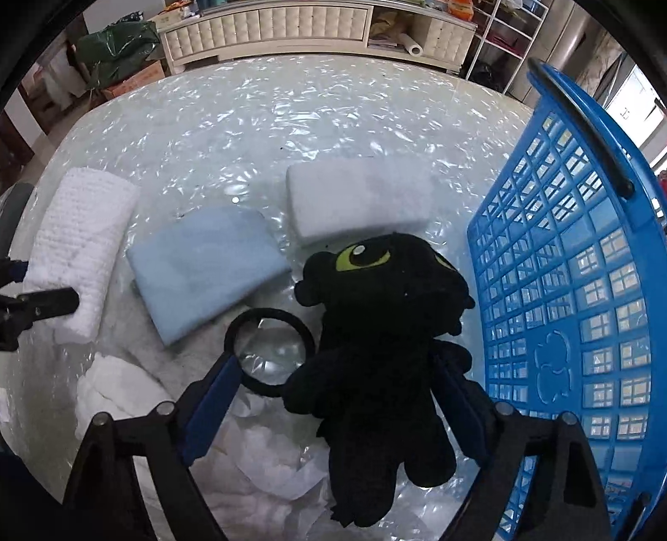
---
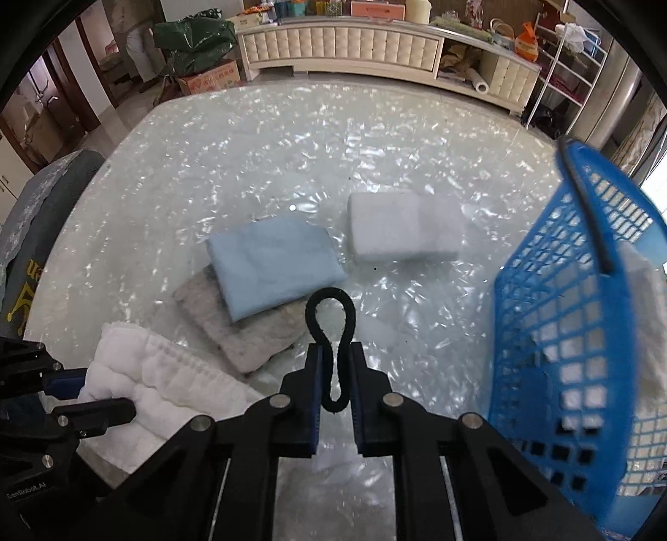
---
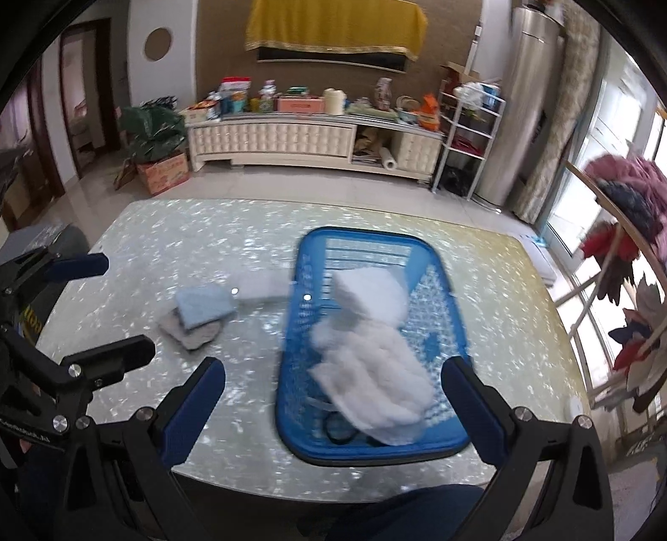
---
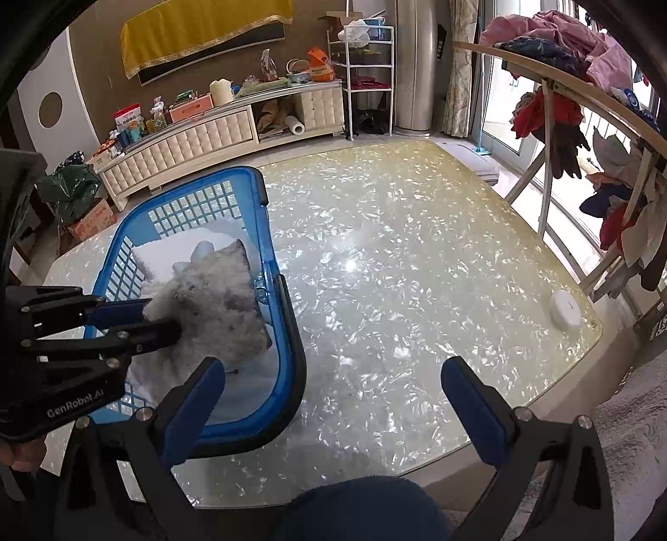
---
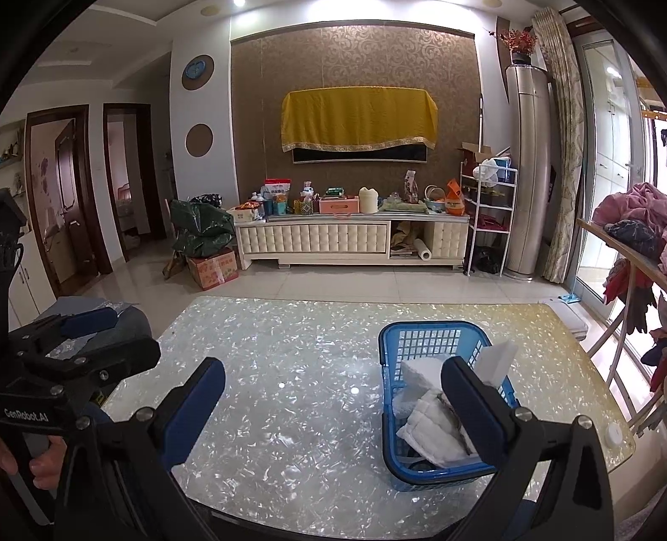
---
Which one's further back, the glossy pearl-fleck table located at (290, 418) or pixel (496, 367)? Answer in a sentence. In this photo, of the glossy pearl-fleck table located at (290, 418) and pixel (496, 367), the more distant one is the glossy pearl-fleck table located at (290, 418).
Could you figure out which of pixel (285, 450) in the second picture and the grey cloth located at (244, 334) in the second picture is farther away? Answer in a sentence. Seen from the camera, of pixel (285, 450) in the second picture and the grey cloth located at (244, 334) in the second picture the further one is the grey cloth located at (244, 334) in the second picture.
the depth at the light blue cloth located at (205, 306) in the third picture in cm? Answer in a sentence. From the look of it, the light blue cloth located at (205, 306) in the third picture is 35.2 centimeters from the camera.
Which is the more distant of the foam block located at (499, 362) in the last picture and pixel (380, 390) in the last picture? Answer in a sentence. As for the foam block located at (499, 362) in the last picture and pixel (380, 390) in the last picture, the farther away is pixel (380, 390) in the last picture.
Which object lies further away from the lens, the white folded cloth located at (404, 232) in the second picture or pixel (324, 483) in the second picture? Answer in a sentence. Checking the white folded cloth located at (404, 232) in the second picture against pixel (324, 483) in the second picture, the farther from the camera turns out to be the white folded cloth located at (404, 232) in the second picture.
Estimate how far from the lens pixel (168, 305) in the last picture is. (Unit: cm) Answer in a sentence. Measured from the camera, pixel (168, 305) in the last picture is 154.6 centimeters away.
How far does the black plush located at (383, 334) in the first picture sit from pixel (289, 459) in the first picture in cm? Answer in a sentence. Taking depth into account, pixel (289, 459) in the first picture and the black plush located at (383, 334) in the first picture are 8.5 centimeters apart.
